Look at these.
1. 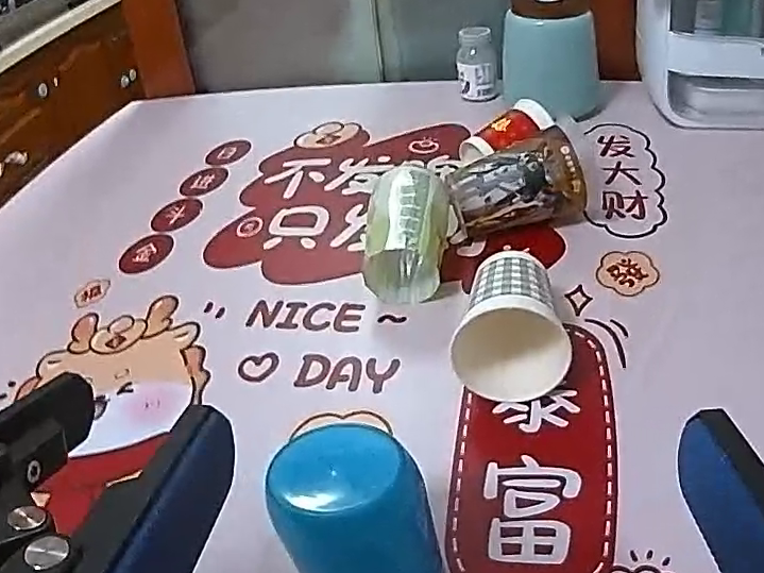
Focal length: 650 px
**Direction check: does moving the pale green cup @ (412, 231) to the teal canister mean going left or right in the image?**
right

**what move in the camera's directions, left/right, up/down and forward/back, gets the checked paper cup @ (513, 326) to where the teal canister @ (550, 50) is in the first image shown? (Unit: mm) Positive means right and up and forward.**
(68, 262, 293)

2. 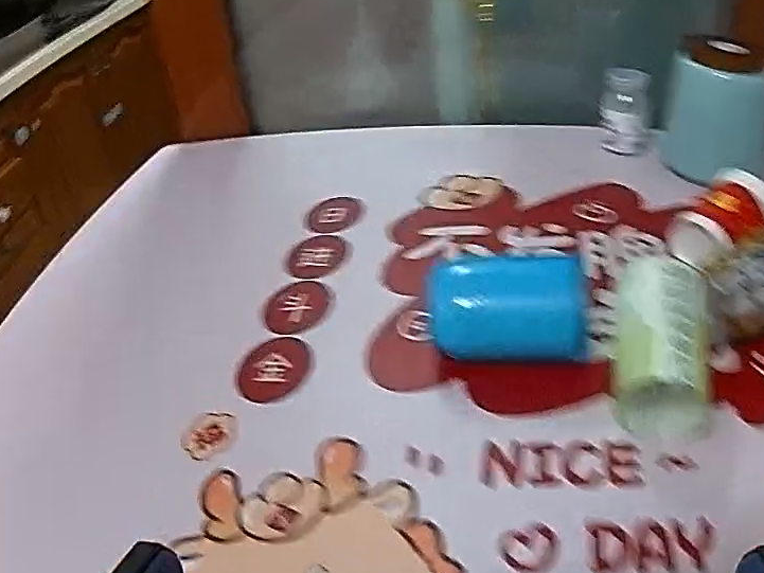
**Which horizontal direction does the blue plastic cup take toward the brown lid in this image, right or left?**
right

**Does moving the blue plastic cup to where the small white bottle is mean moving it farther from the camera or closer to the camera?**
farther

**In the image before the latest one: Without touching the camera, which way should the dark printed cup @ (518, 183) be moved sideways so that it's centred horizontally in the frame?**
left

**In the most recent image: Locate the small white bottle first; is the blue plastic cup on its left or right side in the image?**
left

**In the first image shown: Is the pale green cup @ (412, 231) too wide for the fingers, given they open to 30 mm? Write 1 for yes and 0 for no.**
1

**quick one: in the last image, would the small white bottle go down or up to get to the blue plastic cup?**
down

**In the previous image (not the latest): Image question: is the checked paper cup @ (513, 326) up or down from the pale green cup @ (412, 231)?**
down

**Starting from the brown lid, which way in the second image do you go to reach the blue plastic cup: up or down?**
down

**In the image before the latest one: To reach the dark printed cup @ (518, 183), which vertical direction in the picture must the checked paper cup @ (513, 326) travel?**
up

